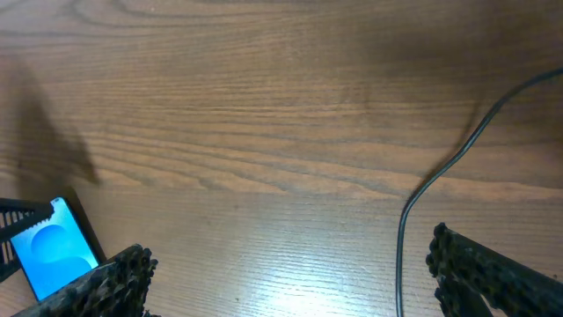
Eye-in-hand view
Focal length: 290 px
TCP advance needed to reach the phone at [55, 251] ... 200 millimeters.
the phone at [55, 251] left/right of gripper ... Left.
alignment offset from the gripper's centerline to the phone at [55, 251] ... 282 millimeters to the left and 184 millimeters down.
